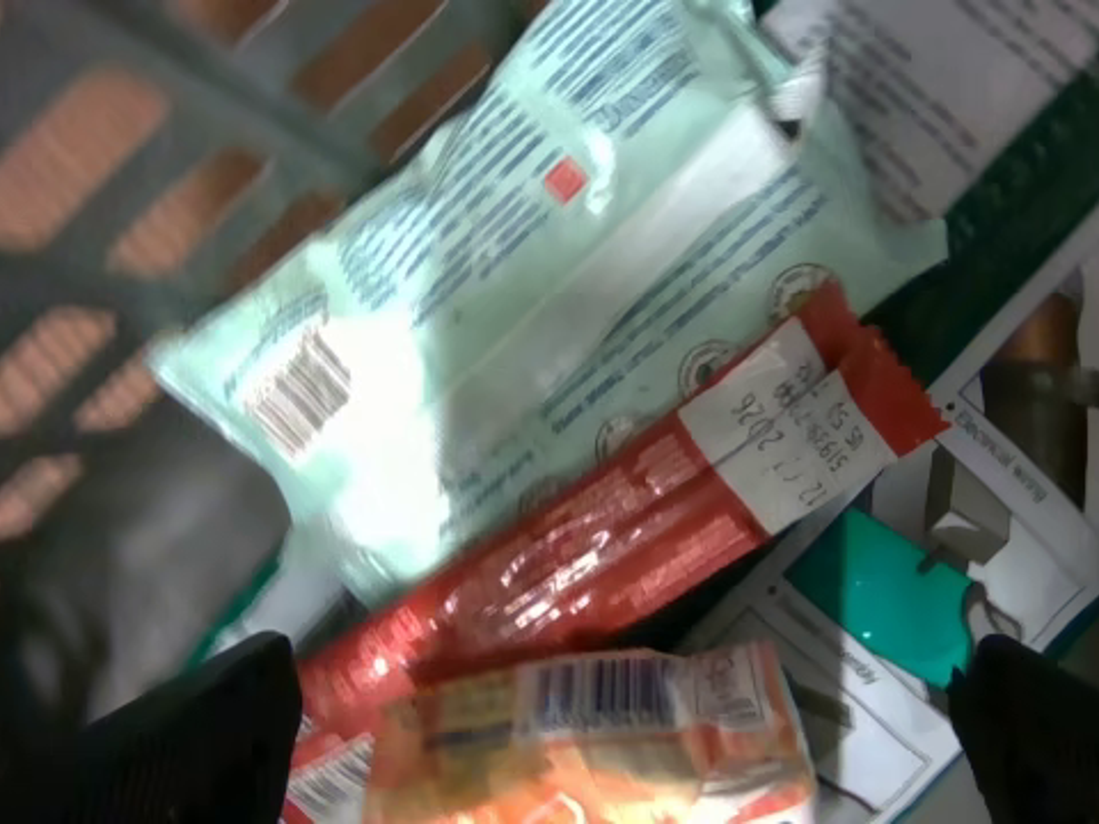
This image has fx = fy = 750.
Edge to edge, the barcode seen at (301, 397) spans 1.2 cm.
